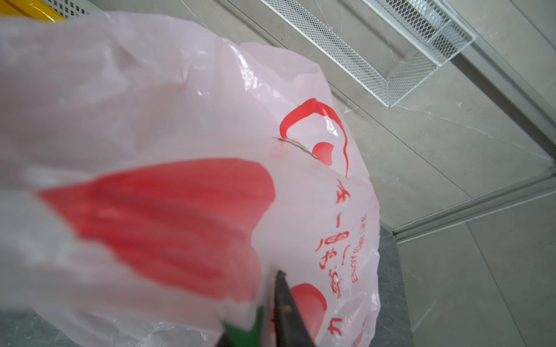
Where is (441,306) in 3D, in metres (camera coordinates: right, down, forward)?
(0.467, 0.334, 0.522)

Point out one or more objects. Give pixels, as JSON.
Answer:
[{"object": "crumpled bag", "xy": [157, 99]}]

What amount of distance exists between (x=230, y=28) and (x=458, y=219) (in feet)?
2.60

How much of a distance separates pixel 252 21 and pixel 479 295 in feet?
2.65

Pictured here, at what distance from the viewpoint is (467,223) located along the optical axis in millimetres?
558

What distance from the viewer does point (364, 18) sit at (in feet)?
1.21

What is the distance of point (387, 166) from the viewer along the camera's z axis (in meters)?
0.55

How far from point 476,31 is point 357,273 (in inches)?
17.75

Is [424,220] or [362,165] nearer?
[362,165]

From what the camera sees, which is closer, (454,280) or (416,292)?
(454,280)

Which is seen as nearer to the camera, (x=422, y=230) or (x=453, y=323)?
(x=453, y=323)

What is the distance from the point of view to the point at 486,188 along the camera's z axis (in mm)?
510

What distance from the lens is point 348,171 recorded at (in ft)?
0.58

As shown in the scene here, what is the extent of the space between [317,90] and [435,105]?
0.42 metres

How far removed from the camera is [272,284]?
0.10m

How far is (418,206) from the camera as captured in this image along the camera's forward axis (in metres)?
0.60

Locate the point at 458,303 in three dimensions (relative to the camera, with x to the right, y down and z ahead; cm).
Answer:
(49.0, 30.9, 49.8)

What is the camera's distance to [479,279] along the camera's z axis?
48.6 cm
